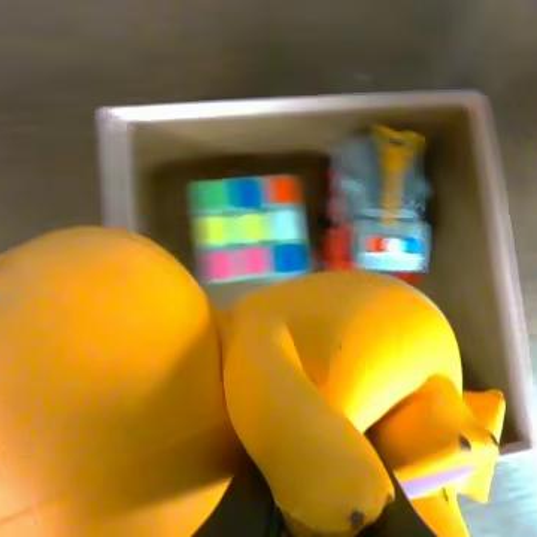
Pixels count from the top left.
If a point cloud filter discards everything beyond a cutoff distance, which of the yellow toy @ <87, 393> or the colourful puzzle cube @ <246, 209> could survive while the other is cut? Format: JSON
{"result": "the yellow toy"}
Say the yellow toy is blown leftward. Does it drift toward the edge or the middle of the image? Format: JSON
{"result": "the edge"}
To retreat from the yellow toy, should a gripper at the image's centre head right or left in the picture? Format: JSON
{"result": "right"}
